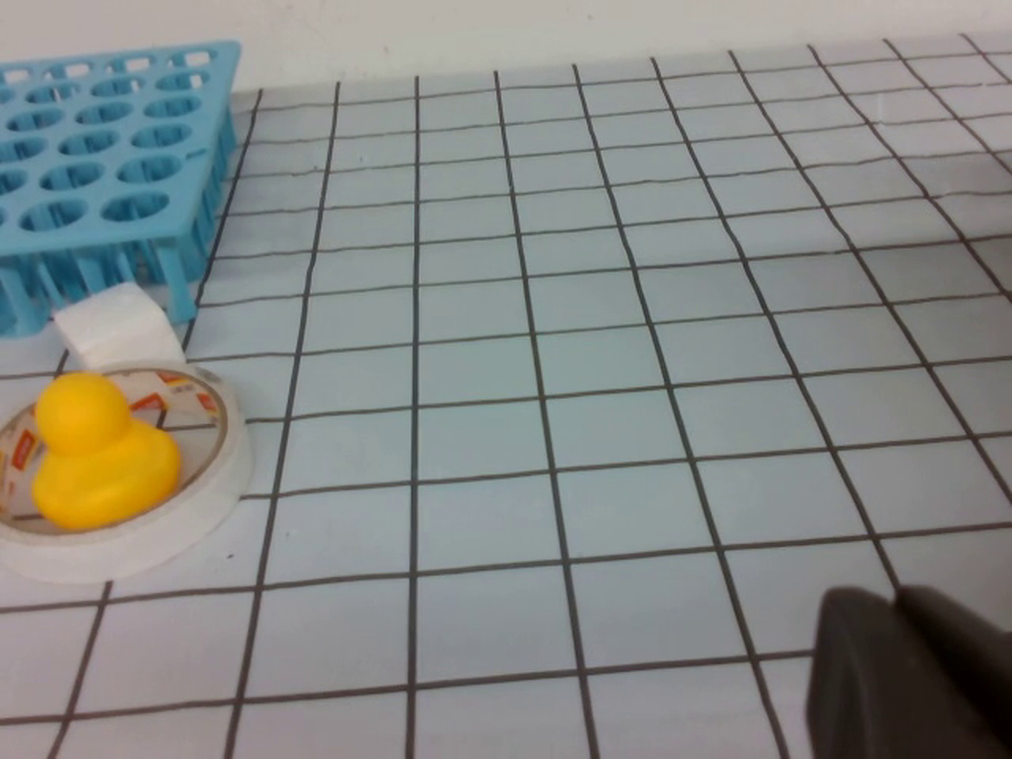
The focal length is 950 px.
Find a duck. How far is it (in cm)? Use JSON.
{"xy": [111, 465], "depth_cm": 30.0}
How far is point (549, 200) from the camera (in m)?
0.45
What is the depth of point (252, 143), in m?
0.51
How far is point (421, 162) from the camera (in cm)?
48.7
